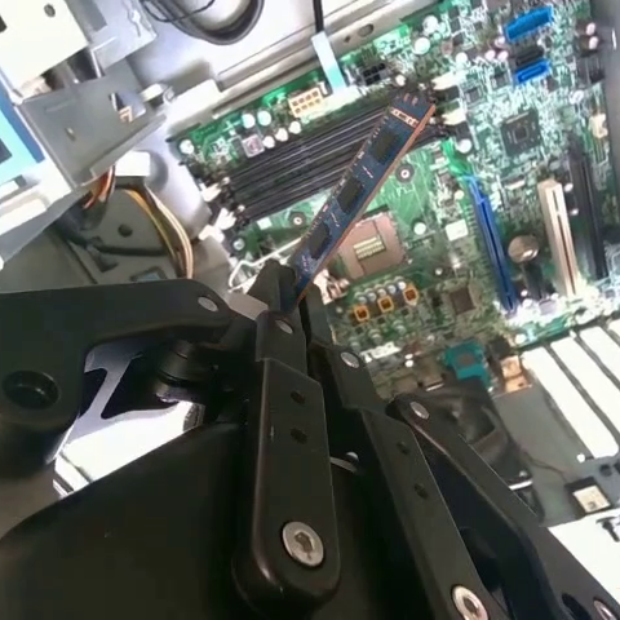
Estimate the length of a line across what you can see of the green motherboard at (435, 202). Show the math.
Actual span ≈ 25.2 cm
Endpoints: (371, 41), (509, 389)
Span in pixels = √((509 - 371)² + (389 - 41)²) = 374 px
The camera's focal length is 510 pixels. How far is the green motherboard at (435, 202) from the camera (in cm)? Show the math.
Depth = focal length · actual span / span in pixels = 510 · 25.2 / 374 = 34.4 cm
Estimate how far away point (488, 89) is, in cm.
30.0
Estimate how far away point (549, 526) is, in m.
0.257
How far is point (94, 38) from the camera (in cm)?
25.5
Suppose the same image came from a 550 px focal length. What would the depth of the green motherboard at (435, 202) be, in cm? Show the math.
Depth = focal length · actual span / span in pixels = 550 · 25.2 / 374 = 37.1 cm
